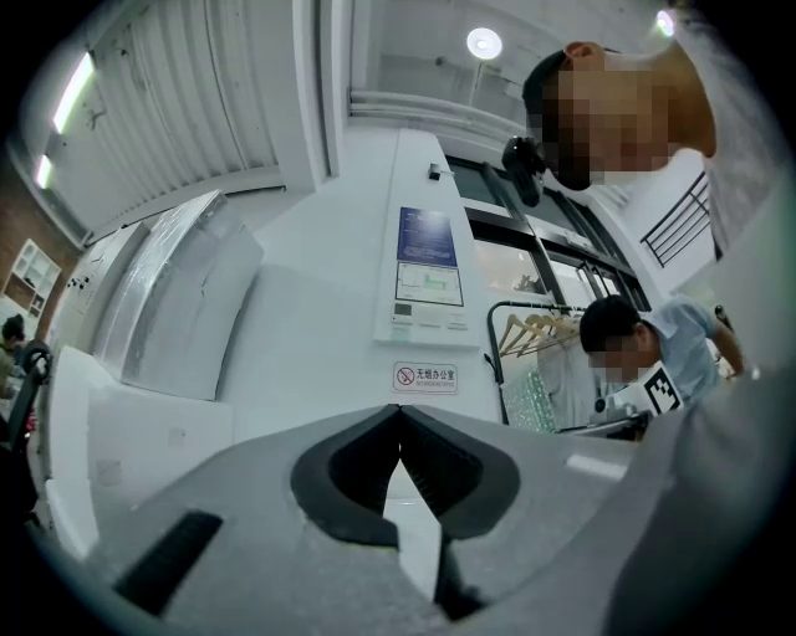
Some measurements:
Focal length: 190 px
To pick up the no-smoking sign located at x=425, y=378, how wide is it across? 11.7 cm.
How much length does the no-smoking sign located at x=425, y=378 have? 24.7 cm.
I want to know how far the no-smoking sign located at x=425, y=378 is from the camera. 68.5 cm.
